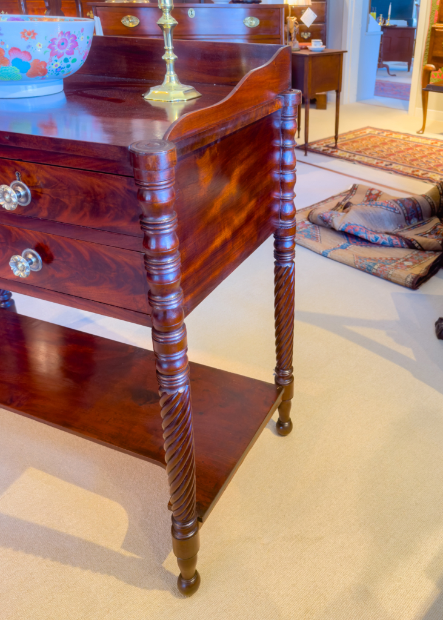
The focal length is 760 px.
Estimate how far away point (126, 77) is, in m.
1.843
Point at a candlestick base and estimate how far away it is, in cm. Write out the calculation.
Pixel: (171, 92)
Endpoints: (143, 94), (200, 93)
Span in the image = √((200 - 143)² + (94 - 93)²) = 57 px
Actual span ≈ 11.9 cm
Distance = focal length · actual span / span in the image = 760 · 11.9 / 57 = 158.7 cm
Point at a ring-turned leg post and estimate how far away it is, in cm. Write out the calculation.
Pixel: (170, 344)
Endpoints: (151, 140), (191, 593)
Span in the image = √((191 - 151)² + (593 - 140)²) = 455 px
Actual span ≈ 81.0 cm
Distance = focal length · actual span / span in the image = 760 · 81.0 / 455 = 135.3 cm
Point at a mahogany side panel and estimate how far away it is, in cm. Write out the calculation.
Pixel: (227, 205)
Endpoints: (186, 313), (276, 112)
Span in the image = √((276 - 186)² + (313 - 112)²) = 220 px
Actual span ≈ 44.3 cm
Distance = focal length · actual span / span in the image = 760 · 44.3 / 220 = 153.0 cm
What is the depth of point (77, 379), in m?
1.914
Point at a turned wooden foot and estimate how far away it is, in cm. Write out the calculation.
Pixel: (187, 563)
Endpoints: (186, 539), (188, 596)
Span in the image = √((188 - 186)² + (596 - 539)²) = 57 px
Actual span ≈ 11.9 cm
Distance = focal length · actual span / span in the image = 760 · 11.9 / 57 = 158.7 cm
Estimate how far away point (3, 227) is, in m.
1.526
